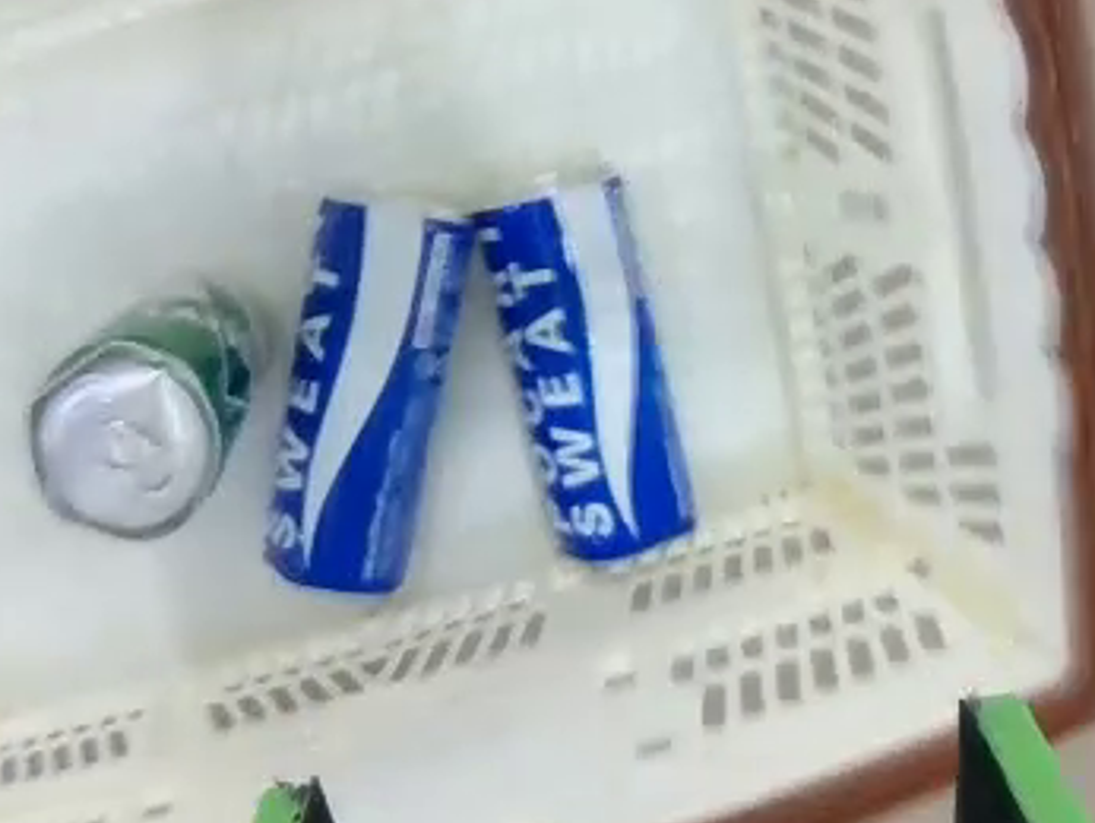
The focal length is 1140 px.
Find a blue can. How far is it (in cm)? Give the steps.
Pixel: (390, 261)
Edges: (323, 585), (400, 204)
Size in the image = sqrt((400 - 323)^2 + (585 - 204)^2) = 389 px
Actual size: about 12.9 cm
Distance from the camera = focal length * actual size / size in the image = 1140 * 12.9 / 389 = 37.8 cm
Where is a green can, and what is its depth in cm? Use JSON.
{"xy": [137, 419], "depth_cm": 26.9}
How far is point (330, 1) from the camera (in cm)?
37.0
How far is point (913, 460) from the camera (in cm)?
34.9
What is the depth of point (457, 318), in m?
0.408
